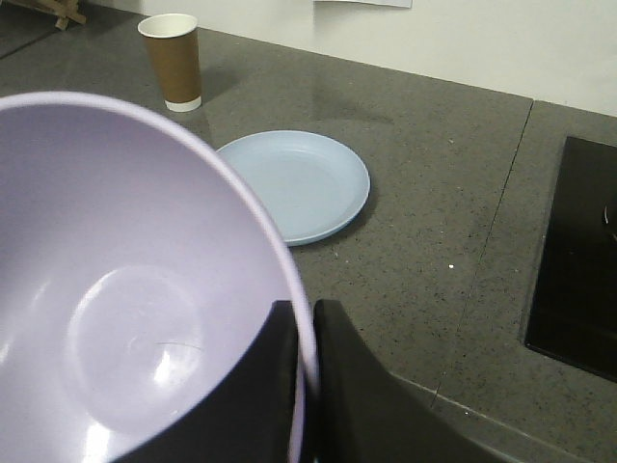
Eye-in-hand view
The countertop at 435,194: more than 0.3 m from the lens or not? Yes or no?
yes
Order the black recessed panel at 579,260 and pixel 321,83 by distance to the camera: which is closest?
black recessed panel at 579,260
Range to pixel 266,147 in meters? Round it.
0.68
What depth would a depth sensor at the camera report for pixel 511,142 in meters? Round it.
0.72
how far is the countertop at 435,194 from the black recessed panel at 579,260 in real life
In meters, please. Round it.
0.18
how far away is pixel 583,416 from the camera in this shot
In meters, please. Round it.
0.41
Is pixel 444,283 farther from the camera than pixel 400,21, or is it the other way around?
pixel 400,21
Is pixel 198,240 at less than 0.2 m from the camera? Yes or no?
yes
